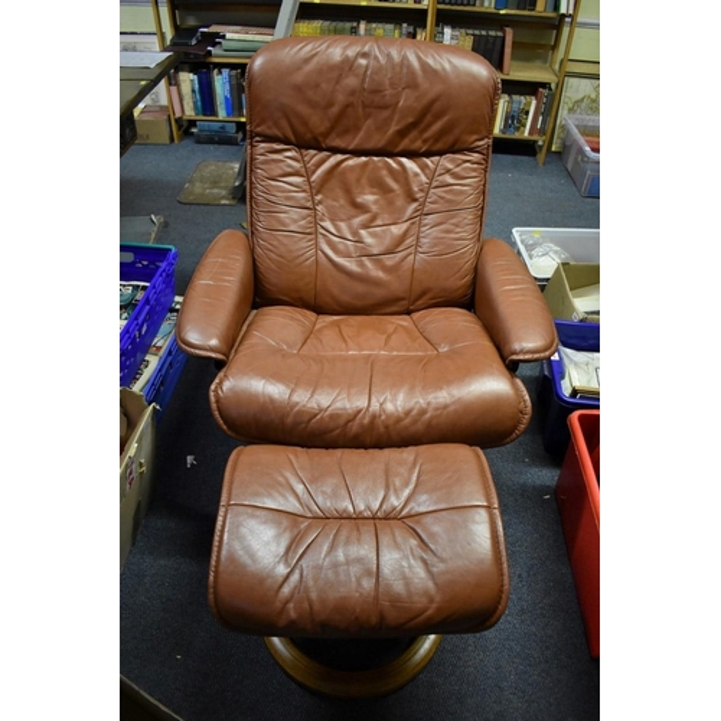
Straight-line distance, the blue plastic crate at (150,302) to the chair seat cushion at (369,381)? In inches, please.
About 21.6 in.
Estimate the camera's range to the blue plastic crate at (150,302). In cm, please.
Close to 179.3 cm.
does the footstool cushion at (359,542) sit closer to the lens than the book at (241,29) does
yes
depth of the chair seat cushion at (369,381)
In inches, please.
That's 61.1 in.
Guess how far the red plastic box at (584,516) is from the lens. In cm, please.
I'd estimate 158.9 cm.
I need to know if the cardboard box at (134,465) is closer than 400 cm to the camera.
yes
